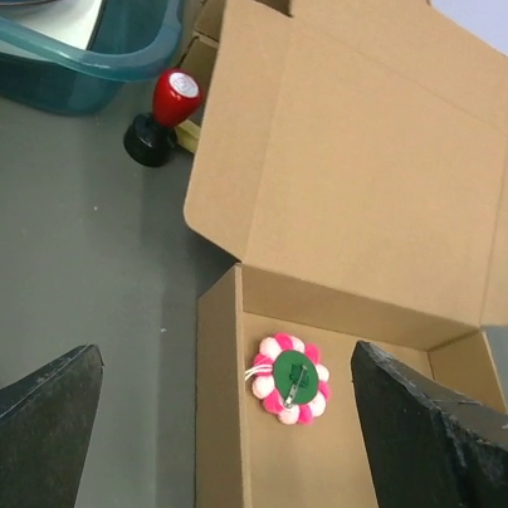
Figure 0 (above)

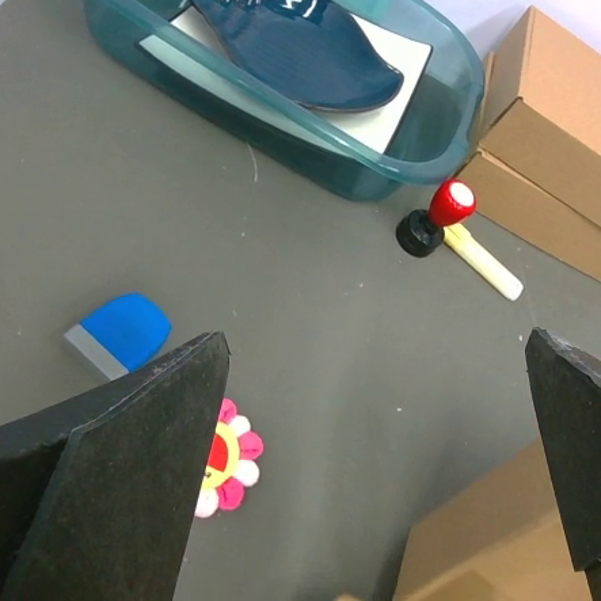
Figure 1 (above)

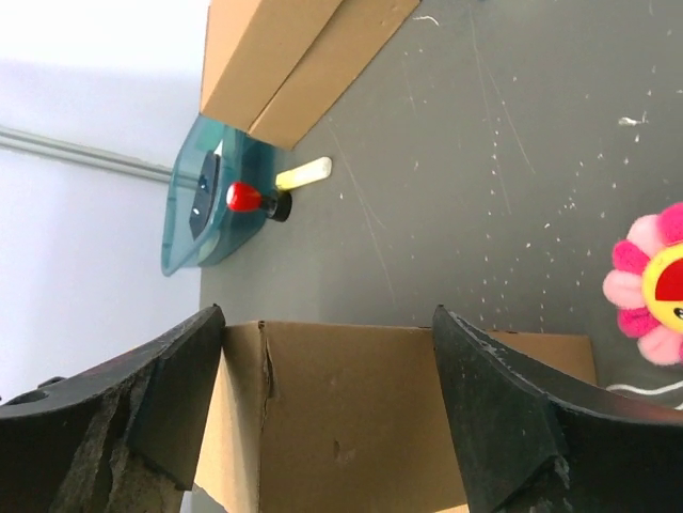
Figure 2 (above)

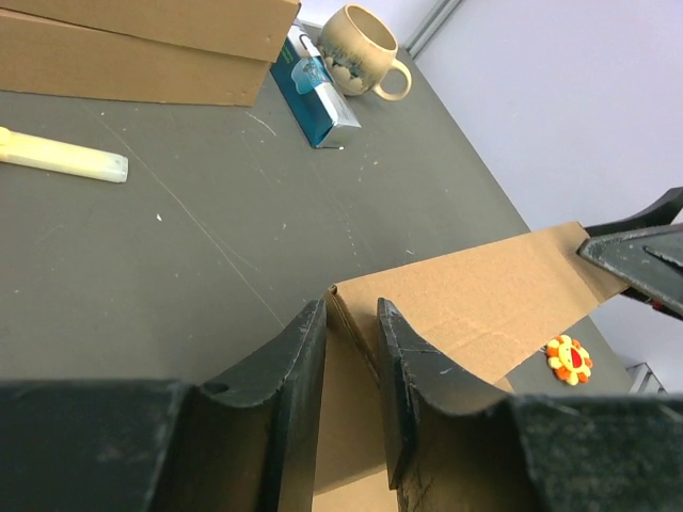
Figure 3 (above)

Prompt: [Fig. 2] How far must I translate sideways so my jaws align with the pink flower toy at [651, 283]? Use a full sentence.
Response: The left/right displacement of the pink flower toy at [651, 283] relative to the tool tip is 0.138m right.

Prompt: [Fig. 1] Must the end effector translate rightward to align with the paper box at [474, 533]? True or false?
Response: true

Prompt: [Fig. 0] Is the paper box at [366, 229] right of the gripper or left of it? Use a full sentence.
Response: To grasp the paper box at [366, 229], the jaws have to slide right.

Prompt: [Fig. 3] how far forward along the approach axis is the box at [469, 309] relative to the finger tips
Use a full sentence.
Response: The along-axis distance from the fingertips to the box at [469, 309] works out to 0.021m.

